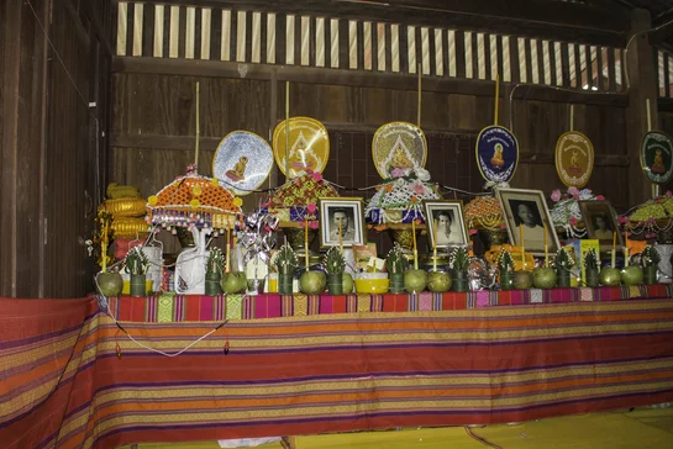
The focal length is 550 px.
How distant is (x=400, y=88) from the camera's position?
4.97 metres

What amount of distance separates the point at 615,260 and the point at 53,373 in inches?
150

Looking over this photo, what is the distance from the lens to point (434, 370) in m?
3.00

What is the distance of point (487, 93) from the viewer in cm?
515

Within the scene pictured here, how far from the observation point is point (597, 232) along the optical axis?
4.35m

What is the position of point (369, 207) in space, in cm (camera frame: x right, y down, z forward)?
(26, -13, 427)

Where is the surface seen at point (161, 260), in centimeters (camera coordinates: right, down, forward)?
(-105, 22, 334)

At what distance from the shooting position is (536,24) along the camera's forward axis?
529cm

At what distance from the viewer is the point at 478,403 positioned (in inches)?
119

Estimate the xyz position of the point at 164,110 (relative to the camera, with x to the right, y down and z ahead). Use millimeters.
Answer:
(-1392, -926, 4521)

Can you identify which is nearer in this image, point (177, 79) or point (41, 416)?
point (41, 416)

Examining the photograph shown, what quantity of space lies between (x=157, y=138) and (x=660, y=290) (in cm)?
377

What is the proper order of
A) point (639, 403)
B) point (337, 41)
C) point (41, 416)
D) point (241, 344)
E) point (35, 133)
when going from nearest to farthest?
point (41, 416) < point (35, 133) < point (241, 344) < point (639, 403) < point (337, 41)

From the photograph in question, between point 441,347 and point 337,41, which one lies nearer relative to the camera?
point 441,347

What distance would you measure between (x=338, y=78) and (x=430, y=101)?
0.88m

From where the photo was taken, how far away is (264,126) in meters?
4.67

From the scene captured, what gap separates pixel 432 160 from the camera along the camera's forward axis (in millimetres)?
4971

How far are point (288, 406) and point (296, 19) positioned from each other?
3.43 metres

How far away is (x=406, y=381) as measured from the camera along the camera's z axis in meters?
2.98

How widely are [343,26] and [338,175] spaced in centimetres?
137

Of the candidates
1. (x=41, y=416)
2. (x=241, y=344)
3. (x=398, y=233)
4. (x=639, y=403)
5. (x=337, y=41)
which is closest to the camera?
(x=41, y=416)

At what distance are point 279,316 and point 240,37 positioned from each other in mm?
2868

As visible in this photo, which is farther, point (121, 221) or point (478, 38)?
point (478, 38)
